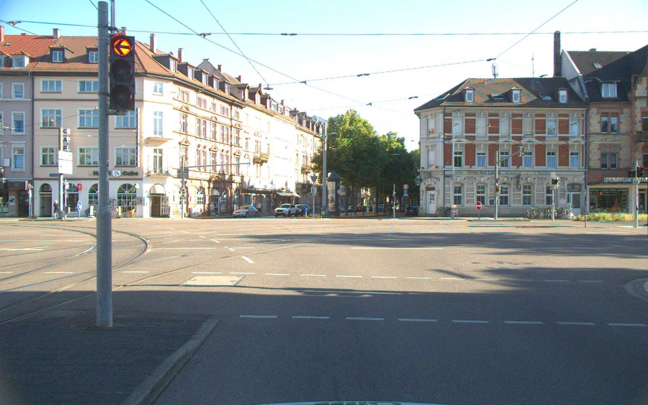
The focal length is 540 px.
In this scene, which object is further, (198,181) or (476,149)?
(198,181)

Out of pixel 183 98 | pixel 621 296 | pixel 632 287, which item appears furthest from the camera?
pixel 183 98

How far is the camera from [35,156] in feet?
187

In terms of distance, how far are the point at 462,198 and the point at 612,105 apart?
735 inches

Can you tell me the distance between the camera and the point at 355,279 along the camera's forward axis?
10.3 meters

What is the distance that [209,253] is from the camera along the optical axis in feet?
47.6

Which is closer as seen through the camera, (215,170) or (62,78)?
(62,78)

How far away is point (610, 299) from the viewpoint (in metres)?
8.81

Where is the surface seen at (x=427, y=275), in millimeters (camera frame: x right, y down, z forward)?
(1977, 1478, 11010)

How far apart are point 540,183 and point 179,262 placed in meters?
52.5

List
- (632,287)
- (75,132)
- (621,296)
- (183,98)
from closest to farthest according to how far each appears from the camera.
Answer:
(621,296)
(632,287)
(75,132)
(183,98)

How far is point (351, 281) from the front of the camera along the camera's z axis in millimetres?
10072

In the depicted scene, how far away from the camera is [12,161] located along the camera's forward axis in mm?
56932

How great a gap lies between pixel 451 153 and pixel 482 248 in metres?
42.2

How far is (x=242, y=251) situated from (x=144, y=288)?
6217mm

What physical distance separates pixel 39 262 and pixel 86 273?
2.86 meters

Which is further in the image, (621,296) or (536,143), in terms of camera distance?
(536,143)

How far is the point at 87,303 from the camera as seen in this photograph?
7.64 metres

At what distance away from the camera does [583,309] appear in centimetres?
791

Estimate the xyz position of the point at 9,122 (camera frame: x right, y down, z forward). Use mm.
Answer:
(-33443, -7633, 56927)

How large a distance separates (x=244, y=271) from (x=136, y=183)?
49.9m

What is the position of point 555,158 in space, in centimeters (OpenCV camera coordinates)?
(2423, -414, 5836)

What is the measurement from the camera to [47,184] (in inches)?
2313
